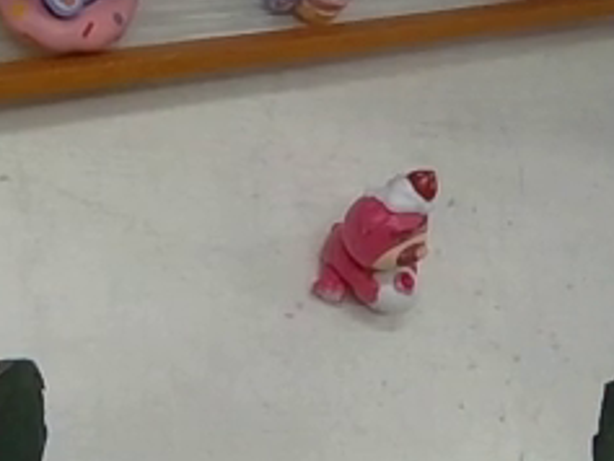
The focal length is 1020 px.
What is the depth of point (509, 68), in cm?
53.0
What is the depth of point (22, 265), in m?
0.382
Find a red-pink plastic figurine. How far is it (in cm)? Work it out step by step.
Location: (374, 249)
Opposite edges: (333, 227), (427, 245)
Span in the image = sqrt((427 - 333)^2 + (245 - 227)^2) = 96 px
Physical span: about 3.9 cm
Depth = focal length * physical span / span in the image = 1020 * 3.9 / 96 = 41.4 cm
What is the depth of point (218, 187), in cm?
43.0
